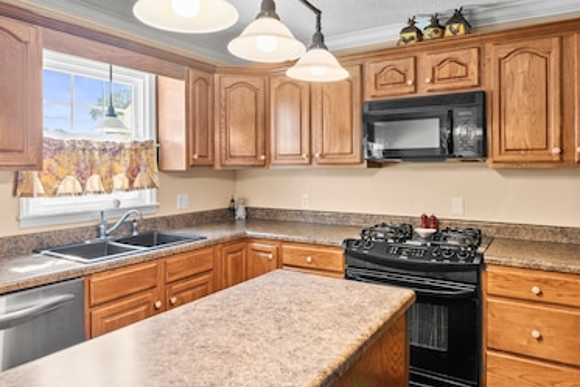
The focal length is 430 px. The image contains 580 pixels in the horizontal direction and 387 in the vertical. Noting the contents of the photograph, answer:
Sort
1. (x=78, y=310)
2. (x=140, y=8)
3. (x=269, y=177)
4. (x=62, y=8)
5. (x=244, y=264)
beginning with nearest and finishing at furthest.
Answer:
1. (x=140, y=8)
2. (x=78, y=310)
3. (x=62, y=8)
4. (x=244, y=264)
5. (x=269, y=177)

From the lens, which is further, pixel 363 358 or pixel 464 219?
pixel 464 219

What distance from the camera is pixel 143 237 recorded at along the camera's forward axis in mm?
3157

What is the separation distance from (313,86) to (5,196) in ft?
6.97

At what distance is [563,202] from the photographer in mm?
2715

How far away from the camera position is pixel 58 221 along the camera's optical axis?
8.93 feet

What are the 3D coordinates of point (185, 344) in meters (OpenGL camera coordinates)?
(-0.26, -0.38, -1.11)

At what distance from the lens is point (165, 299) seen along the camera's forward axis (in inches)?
105

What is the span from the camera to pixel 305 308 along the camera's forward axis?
1350mm

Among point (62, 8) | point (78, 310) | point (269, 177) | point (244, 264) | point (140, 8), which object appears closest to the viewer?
point (140, 8)

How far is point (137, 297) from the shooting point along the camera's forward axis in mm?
2478

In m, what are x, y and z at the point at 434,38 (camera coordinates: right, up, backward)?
(0.98, 1.05, -2.86)

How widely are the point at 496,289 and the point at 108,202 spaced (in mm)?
2529

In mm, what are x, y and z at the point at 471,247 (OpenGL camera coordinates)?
(1052, -311, -2487)

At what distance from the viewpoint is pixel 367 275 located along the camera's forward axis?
271cm

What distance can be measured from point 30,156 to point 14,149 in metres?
0.08

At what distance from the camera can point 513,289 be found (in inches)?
90.6

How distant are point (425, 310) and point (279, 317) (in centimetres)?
150

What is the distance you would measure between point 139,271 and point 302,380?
1.81m

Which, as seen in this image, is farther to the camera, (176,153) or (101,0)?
(176,153)

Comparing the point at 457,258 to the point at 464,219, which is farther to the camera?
the point at 464,219

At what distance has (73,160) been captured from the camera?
2793 millimetres

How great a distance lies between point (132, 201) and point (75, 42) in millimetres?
1173
